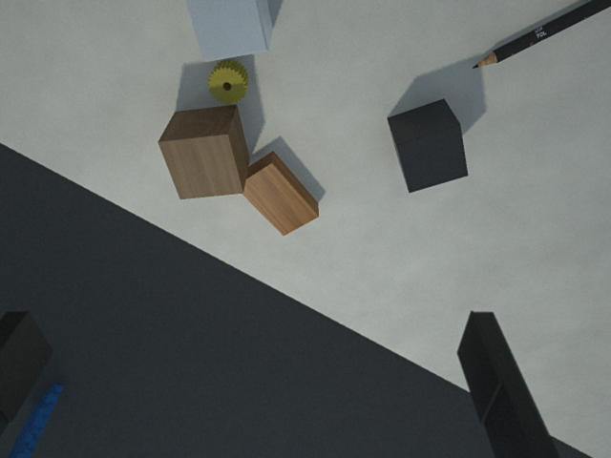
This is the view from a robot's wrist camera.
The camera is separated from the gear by 26.7 cm.
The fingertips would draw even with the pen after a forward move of 20.4 cm.
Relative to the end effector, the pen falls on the right.
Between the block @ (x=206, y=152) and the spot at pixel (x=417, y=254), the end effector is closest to the block @ (x=206, y=152).
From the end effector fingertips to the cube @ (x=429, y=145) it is 19.9 cm.
